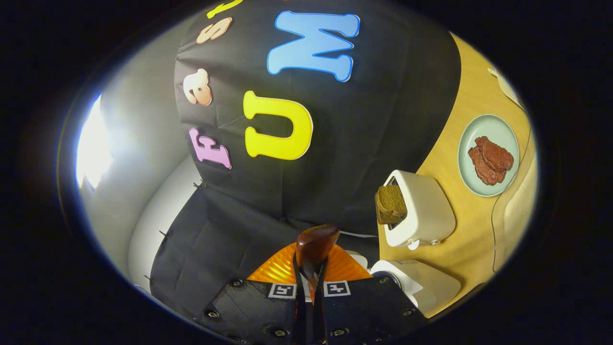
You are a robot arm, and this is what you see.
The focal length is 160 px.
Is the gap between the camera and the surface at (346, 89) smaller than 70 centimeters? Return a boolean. true
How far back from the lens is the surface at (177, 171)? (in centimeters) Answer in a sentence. The estimated depth of the surface at (177, 171) from the camera is 187.3 centimeters.
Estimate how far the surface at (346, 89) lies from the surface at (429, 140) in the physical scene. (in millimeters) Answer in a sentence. The distance of the surface at (429, 140) from the surface at (346, 89) is about 342 millimeters.
